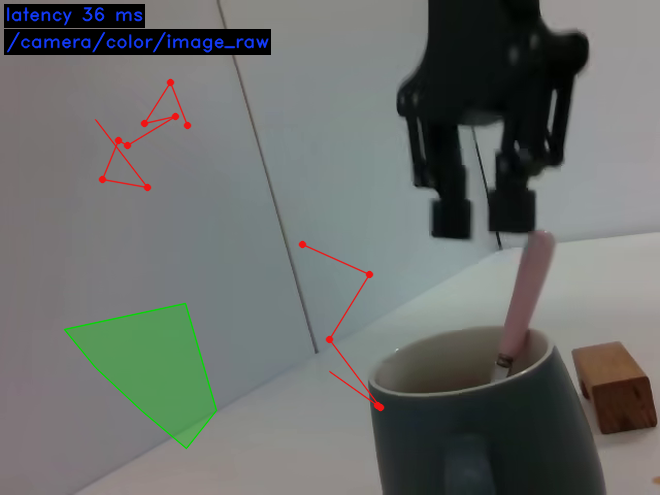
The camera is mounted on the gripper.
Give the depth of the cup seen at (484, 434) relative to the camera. 22.8 cm
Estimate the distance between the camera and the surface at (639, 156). 79.6 cm
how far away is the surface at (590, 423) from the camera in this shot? 37.2 cm
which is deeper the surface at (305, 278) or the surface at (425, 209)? the surface at (425, 209)
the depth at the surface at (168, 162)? 54.8 cm
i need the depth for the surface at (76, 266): 48.8 cm
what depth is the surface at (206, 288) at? 56.8 cm
